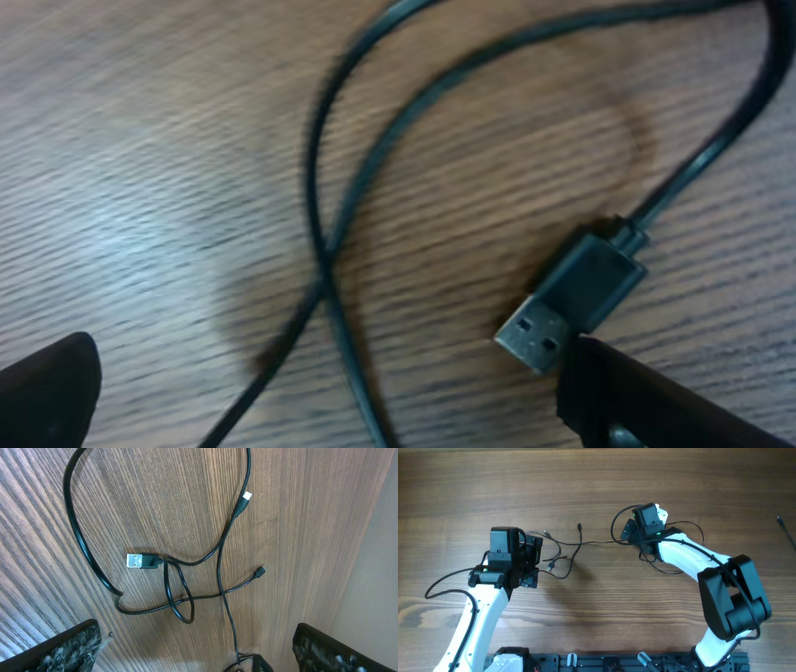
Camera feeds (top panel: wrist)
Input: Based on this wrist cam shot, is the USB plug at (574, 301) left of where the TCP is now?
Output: No.
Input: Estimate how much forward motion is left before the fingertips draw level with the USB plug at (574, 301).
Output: The USB plug at (574, 301): 0.6 cm.
